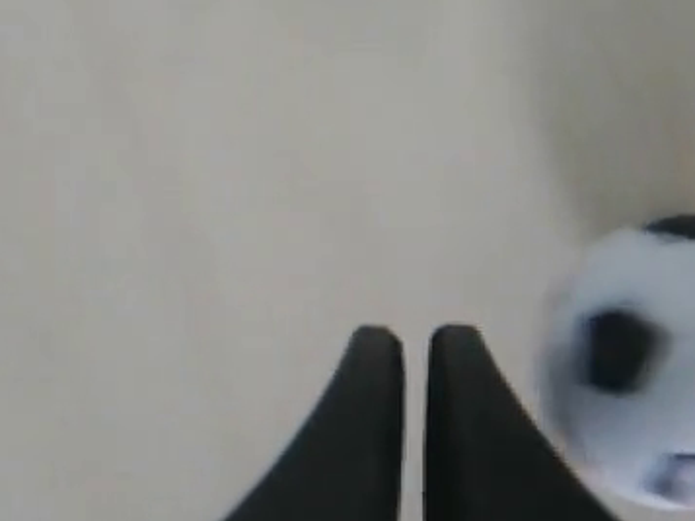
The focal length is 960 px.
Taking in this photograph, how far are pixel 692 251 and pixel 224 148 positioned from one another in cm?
7.5

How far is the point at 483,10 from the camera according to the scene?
131 mm

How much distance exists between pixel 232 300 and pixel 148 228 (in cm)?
1.8

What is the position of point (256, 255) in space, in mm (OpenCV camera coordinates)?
(-14, -1, 153)

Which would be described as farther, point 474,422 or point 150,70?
point 150,70

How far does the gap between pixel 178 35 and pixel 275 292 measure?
4.3 cm

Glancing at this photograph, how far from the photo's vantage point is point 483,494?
8.2cm

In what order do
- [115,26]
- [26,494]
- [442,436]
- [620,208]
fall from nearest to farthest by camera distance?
[442,436]
[620,208]
[115,26]
[26,494]

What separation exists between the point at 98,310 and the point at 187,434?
2.5 centimetres

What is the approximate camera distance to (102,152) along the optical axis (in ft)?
0.52

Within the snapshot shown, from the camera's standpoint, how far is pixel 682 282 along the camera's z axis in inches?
4.05

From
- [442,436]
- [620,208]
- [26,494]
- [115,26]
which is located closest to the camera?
[442,436]

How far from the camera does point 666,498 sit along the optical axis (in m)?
0.11

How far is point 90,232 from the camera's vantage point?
162mm

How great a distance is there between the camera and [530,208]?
136 millimetres

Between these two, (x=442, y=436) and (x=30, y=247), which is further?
(x=30, y=247)

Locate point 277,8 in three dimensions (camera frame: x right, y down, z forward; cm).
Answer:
(-1.1, -3.8, 14.1)

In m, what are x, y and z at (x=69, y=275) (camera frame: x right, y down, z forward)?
(-0.046, 0.002, 0.166)

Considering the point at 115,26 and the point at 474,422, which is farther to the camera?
the point at 115,26

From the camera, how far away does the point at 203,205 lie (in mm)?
154

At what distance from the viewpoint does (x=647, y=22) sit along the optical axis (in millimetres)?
123

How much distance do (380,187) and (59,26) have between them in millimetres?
59
